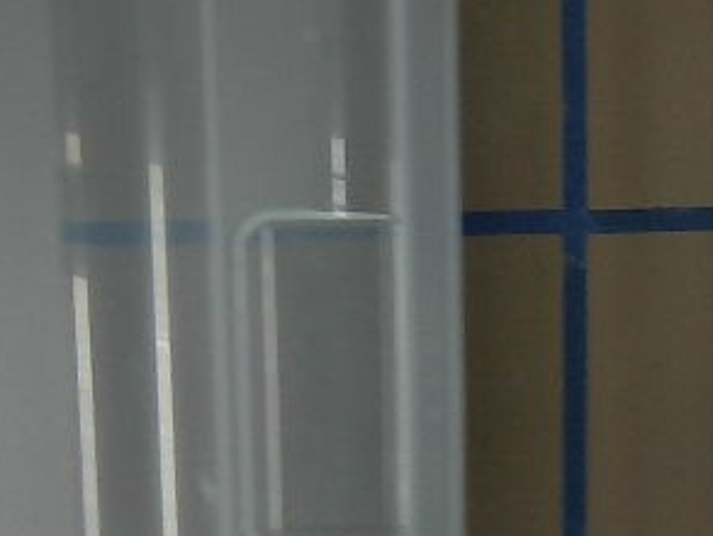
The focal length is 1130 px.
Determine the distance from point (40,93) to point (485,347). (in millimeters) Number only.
206

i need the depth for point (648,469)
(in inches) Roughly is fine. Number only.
18

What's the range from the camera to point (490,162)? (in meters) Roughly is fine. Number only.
0.45

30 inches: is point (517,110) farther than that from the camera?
No

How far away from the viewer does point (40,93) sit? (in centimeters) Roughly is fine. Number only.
46

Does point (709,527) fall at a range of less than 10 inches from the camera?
No

